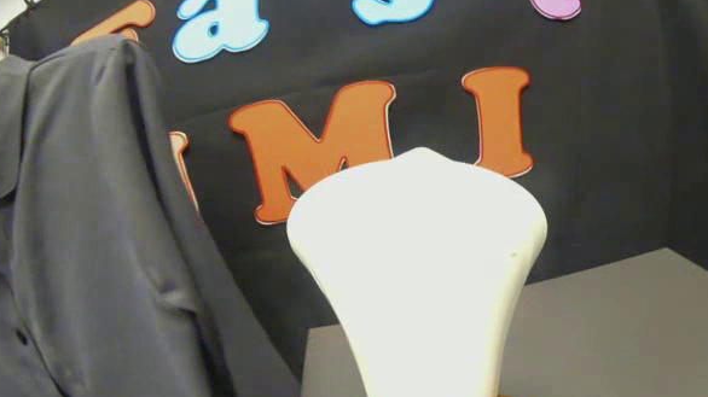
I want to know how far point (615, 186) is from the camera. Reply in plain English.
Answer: The camera is separated from point (615, 186) by 38.7 inches.
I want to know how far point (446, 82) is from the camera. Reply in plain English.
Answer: The camera is separated from point (446, 82) by 35.6 inches.
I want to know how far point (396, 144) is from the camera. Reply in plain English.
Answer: The camera is separated from point (396, 144) by 37.0 inches.
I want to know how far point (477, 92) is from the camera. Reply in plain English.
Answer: The camera is separated from point (477, 92) by 35.9 inches.
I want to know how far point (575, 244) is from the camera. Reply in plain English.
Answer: The camera is separated from point (575, 244) by 40.7 inches.
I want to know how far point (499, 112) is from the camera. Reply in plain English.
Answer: The camera is separated from point (499, 112) by 36.6 inches.
